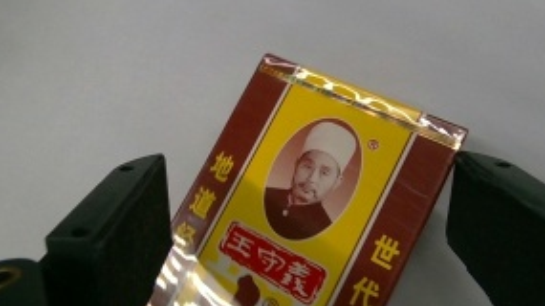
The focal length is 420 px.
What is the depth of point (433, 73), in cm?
12.9
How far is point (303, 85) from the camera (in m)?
0.110
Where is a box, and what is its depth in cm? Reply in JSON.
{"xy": [291, 284], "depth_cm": 9.9}
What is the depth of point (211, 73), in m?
0.150
